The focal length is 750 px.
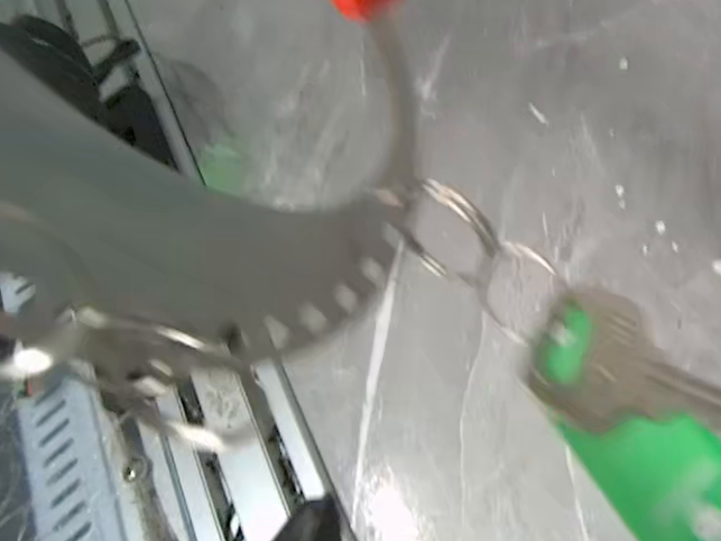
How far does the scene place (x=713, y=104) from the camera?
0.336 m

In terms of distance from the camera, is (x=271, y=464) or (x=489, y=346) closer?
(x=489, y=346)

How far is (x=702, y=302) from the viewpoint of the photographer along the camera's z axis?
0.310 metres

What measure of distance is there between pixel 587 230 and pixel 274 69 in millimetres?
235

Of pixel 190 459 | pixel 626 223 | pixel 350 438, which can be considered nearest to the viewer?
pixel 626 223

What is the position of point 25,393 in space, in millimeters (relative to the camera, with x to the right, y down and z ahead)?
(-163, 52, 462)

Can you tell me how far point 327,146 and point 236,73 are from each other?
99 mm

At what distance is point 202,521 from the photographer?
38.9 cm

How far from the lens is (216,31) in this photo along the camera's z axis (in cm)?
52.6

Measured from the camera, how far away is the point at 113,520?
1.344 feet

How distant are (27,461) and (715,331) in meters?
0.341

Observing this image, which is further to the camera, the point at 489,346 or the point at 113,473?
the point at 113,473

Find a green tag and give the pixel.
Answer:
(658, 497)

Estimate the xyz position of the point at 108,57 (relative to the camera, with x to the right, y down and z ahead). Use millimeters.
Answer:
(-166, -140, 555)

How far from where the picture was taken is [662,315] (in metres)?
0.317

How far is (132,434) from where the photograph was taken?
423 mm

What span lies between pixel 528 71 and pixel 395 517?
0.213 metres

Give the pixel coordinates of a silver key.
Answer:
[681, 397]

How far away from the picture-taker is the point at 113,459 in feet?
1.386
